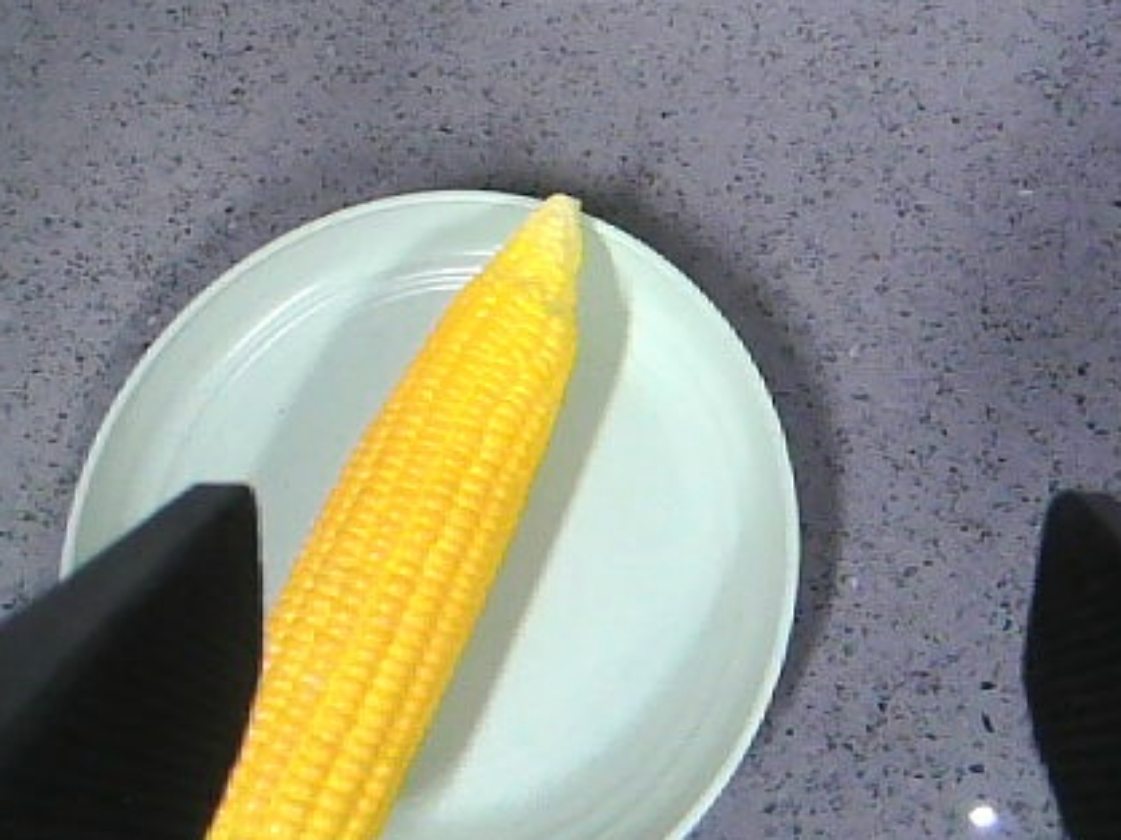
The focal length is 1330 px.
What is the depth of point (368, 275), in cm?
39.0
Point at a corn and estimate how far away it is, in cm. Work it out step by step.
Location: (392, 578)
Opposite edges: (314, 526), (482, 602)
Span in pixels = √((482 - 314)² + (602 - 526)²) = 184 px
Physical span ≈ 4.6 cm
Depth = focal length × physical span / span in pixels = 1330 × 4.6 / 184 = 33.2 cm
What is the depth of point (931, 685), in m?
0.343
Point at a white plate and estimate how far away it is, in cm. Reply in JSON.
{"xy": [607, 699], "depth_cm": 34.5}
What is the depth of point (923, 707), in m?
0.341
